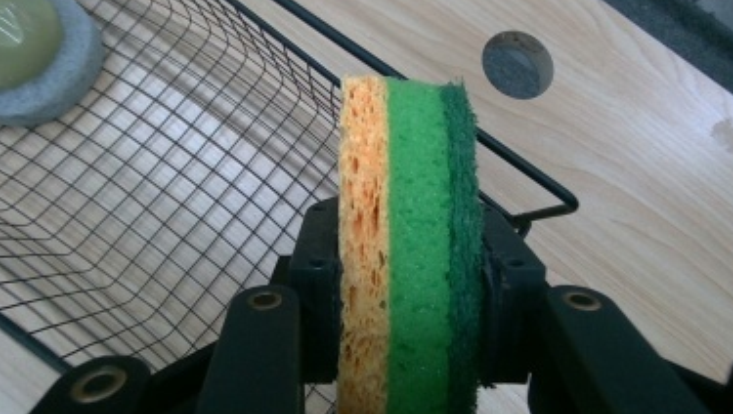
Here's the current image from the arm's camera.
**Question:** Compute the norm of the vector from pixel column 151, row 286 to pixel column 388, row 282. Answer in cm.
**Answer:** 18.8 cm

**Question:** Compute the norm of the vector from pixel column 587, row 207 to pixel column 497, row 176. Answer in cm.
**Answer:** 6.0 cm

**Question:** Compute the norm of the vector from pixel column 415, row 329 to pixel column 493, row 75. Answer in cm.
**Answer:** 24.7 cm

